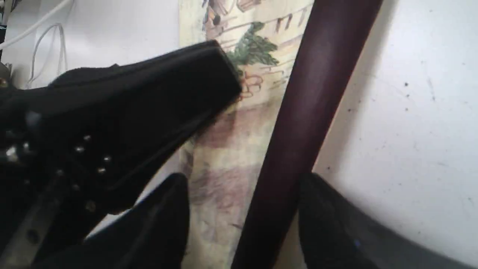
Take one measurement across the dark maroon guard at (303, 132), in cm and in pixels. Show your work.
Physical size ≈ 1.9 cm
Opposite edges: (276, 121), (323, 141)
Apparent size = sqrt((323 - 276)^2 + (141 - 121)^2) = 51 px
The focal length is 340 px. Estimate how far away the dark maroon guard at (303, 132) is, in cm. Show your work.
Distance = focal length * physical size / apparent size = 340 * 1.9 / 51 = 12.7 cm
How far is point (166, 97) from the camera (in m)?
0.121
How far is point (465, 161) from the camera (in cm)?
9.3
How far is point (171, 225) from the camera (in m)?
0.095
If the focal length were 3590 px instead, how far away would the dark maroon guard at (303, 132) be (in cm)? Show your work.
Distance = focal length * physical size / apparent size = 3590 * 1.9 / 51 = 133.7 cm
